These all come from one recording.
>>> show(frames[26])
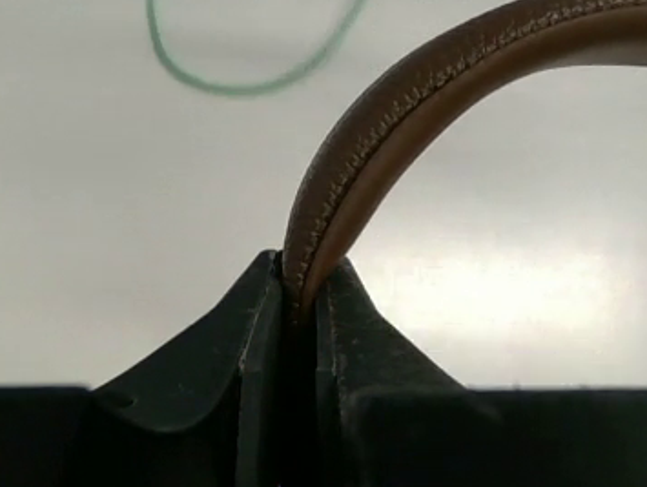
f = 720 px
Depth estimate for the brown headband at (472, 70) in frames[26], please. About 12.6 centimetres
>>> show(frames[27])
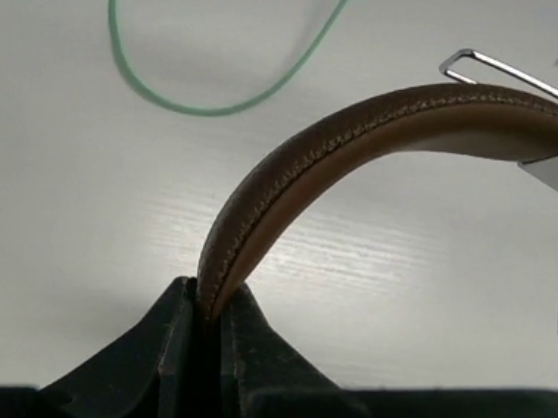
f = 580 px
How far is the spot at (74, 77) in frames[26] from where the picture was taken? About 39.2 centimetres
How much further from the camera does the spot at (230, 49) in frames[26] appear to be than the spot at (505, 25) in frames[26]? About 27.6 centimetres
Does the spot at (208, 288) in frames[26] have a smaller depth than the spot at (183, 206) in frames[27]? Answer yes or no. No
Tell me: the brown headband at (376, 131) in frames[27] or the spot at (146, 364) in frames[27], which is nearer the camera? The spot at (146, 364) in frames[27]
